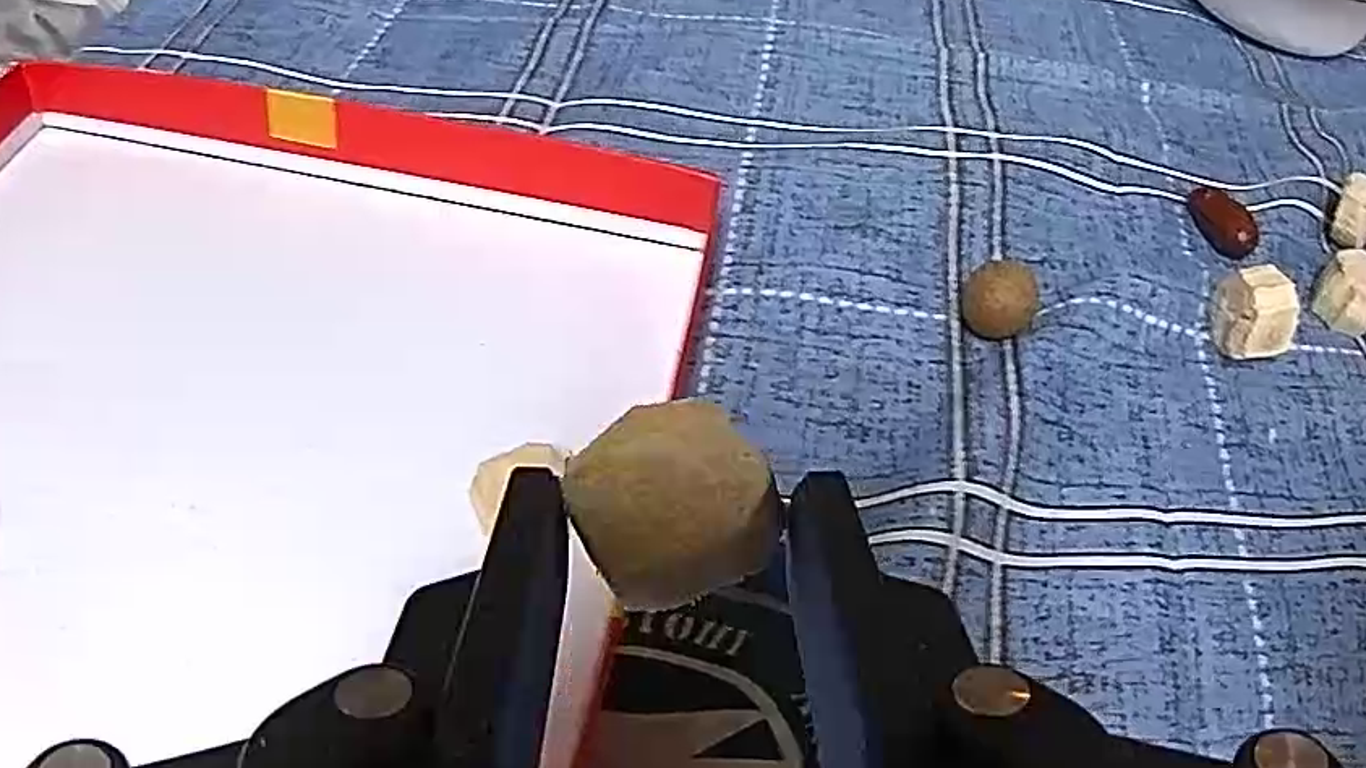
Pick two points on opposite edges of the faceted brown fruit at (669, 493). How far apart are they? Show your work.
Actual size ≈ 2.4 cm
Edges: (629, 413), (716, 588)
Apparent size = √((716 − 629)² + (588 − 413)²) = 195 px
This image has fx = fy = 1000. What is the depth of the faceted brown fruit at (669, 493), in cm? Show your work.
Depth = focal length × actual size / apparent size = 1000 × 2.4 / 195 = 12.3 cm
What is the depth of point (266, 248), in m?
0.289
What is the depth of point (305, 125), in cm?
30.7
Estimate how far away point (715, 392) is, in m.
0.264
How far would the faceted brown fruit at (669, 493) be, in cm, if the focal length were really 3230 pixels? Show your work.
Depth = focal length × actual size / apparent size = 3230 × 2.4 / 195 = 39.8 cm
